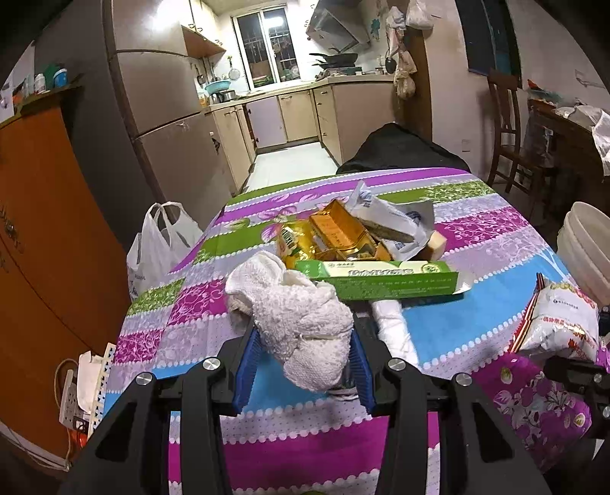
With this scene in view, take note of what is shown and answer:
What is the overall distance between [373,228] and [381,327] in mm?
128

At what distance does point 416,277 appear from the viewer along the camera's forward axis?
0.651 feet

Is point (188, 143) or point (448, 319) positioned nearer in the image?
point (448, 319)

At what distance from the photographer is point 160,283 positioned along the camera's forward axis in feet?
1.391

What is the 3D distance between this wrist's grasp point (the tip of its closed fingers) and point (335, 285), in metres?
0.085

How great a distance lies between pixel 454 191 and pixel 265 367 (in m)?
0.427

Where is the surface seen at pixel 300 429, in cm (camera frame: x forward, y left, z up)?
(15.1, 0.3, -13.6)

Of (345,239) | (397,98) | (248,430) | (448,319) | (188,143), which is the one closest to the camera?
(248,430)

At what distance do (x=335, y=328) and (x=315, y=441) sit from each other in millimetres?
124

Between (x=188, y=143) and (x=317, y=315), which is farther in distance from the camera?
(x=188, y=143)

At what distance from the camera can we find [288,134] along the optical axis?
2744 millimetres

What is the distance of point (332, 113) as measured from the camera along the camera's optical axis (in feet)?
4.759

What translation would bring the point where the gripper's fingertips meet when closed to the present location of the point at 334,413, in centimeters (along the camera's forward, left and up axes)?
(2.6, -2.5, -8.9)

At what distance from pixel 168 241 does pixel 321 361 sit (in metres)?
0.644

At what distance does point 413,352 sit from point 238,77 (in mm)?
3593

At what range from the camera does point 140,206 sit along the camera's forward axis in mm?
677

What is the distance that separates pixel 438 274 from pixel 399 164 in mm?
1079

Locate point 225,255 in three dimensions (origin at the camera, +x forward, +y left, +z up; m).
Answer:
(0.341, 0.118, 0.006)

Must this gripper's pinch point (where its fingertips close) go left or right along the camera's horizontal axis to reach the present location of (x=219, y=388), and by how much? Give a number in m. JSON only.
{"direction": "left", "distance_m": 0.028}

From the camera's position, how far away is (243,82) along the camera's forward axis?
2.504 m

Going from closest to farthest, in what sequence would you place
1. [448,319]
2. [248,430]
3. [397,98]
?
[248,430], [448,319], [397,98]

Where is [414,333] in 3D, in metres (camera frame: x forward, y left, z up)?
(0.195, -0.104, -0.070)

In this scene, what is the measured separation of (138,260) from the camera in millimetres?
599

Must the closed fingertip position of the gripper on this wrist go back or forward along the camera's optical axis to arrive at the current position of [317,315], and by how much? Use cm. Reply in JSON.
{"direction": "back", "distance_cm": 3.8}

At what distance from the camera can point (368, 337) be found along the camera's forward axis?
0.305 ft

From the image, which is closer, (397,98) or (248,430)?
(248,430)

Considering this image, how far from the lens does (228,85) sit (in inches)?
89.37
